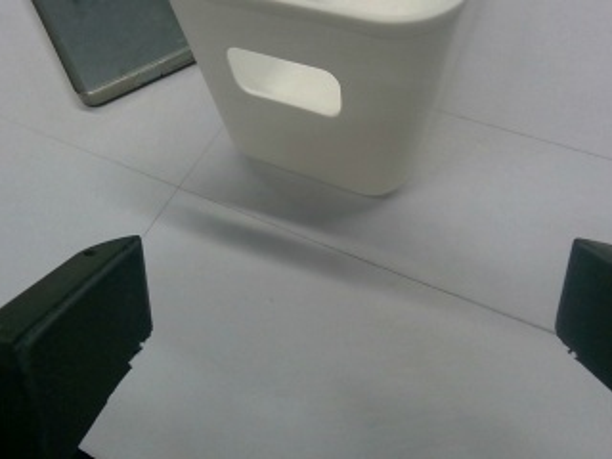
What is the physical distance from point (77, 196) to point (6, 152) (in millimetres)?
56

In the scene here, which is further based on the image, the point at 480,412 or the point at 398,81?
the point at 480,412

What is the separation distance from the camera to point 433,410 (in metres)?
0.15

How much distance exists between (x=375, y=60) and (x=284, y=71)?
127mm

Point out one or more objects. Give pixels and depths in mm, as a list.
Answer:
- case [113,44]: 248 mm

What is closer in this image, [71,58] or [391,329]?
[391,329]

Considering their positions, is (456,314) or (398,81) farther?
(456,314)

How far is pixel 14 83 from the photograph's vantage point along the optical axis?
0.25 m

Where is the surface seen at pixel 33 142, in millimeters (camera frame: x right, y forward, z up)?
(-145, 223, 46)

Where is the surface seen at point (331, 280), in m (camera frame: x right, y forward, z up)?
(0.011, 0.173, -0.021)

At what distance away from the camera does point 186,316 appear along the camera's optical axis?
0.17 meters

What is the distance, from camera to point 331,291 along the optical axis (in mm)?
171

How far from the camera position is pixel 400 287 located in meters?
0.17

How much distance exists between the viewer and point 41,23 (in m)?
0.27

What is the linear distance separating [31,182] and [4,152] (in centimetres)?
3.0

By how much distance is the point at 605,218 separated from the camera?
0.578ft

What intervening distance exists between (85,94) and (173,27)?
66mm

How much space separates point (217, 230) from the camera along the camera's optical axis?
0.19 metres
